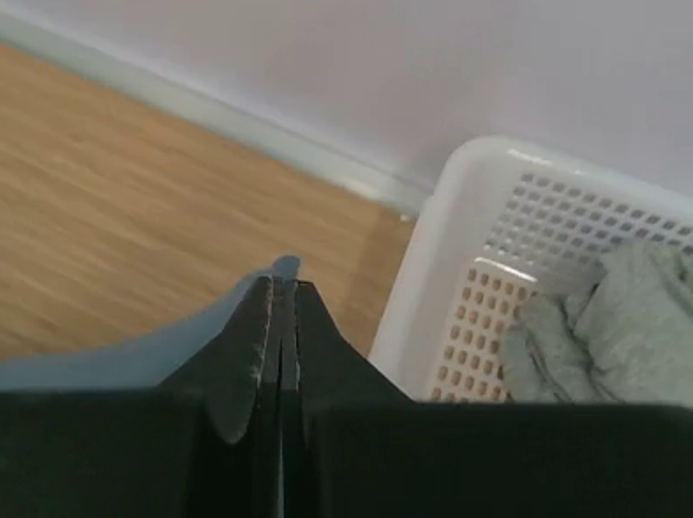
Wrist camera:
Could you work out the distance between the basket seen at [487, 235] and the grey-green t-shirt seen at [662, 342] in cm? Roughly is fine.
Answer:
14
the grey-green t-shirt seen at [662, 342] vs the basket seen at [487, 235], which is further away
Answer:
basket
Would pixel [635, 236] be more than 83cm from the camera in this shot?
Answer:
nope
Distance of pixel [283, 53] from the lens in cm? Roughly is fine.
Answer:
49
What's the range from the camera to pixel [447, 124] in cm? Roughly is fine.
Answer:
49
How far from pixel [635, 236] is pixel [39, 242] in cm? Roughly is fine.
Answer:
42
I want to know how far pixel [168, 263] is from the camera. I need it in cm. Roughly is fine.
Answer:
50
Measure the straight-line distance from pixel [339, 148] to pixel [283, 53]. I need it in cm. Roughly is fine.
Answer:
10
